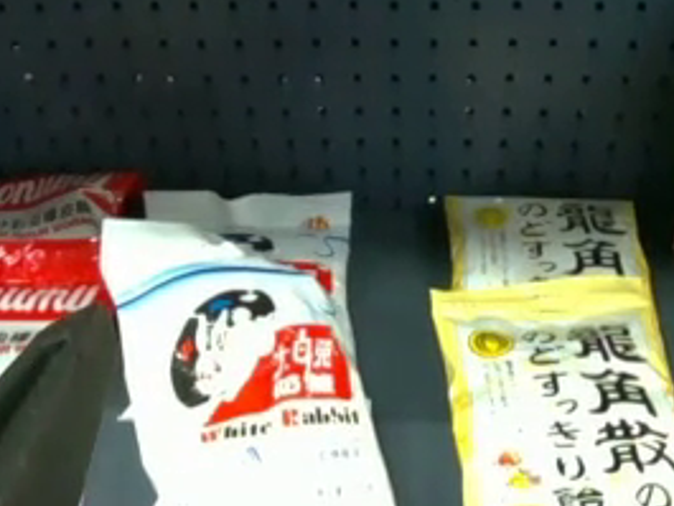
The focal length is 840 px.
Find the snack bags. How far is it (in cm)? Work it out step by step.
Pixel: (242, 377)
Endpoints: (129, 395), (352, 357)
Apparent size = √((352 − 129)² + (395 − 357)²) = 226 px
Real size ≈ 10.2 cm
Distance from the camera = focal length × real size / apparent size = 840 × 10.2 / 226 = 37.9 cm
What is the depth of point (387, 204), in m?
0.506
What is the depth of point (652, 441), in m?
0.371
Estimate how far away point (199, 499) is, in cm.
33.9
